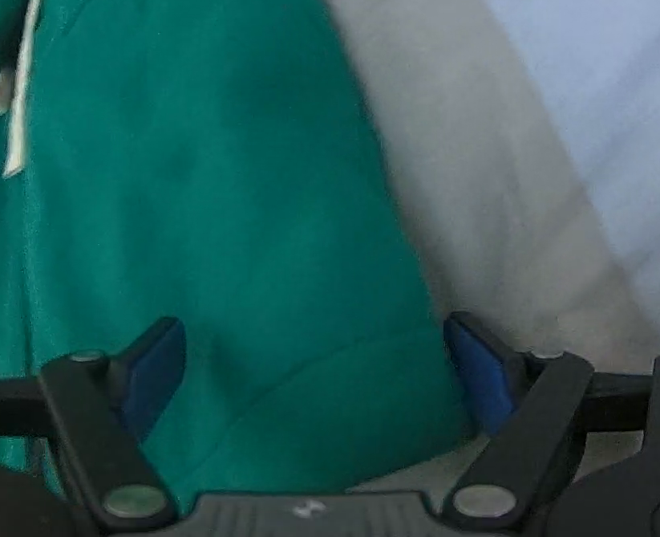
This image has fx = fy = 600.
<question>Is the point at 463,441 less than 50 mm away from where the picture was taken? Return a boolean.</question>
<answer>false</answer>
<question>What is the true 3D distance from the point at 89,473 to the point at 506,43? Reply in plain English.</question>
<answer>They're about 142 mm apart.</answer>
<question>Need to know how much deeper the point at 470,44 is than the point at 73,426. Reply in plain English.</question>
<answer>Roughly 81 mm farther from the camera.</answer>
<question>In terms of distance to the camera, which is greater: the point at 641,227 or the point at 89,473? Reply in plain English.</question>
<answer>It's the point at 641,227.</answer>
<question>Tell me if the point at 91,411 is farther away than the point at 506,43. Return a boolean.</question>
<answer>false</answer>
